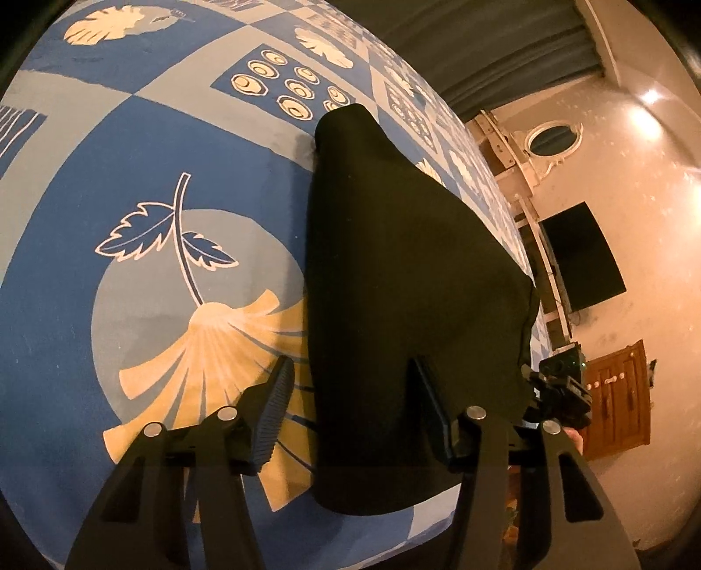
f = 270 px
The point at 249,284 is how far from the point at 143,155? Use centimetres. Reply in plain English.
The straight-line distance between the point at 143,155 and the point at 249,284 is 8.8 centimeters.
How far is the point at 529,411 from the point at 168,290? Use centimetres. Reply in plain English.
The point at 168,290 lies at a distance from the point at 529,411 of about 43.9 centimeters.
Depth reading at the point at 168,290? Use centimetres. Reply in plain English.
In this image, the depth of the point at 168,290 is roughly 8.6 centimeters.
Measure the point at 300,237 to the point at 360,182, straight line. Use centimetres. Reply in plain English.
The estimated distance from the point at 360,182 to the point at 300,237 is 4.5 centimeters.
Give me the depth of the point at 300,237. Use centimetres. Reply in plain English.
The camera depth at the point at 300,237 is 14.2 centimeters.
